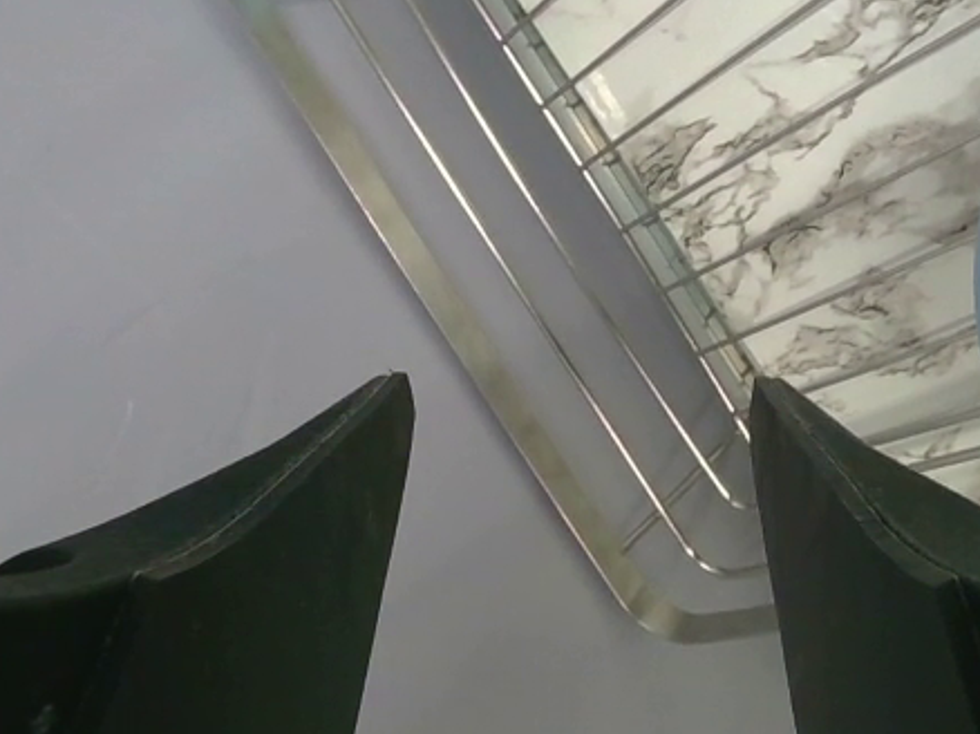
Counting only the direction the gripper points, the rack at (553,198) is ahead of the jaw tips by 6.7 in.
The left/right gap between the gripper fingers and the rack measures 0.7 in left.
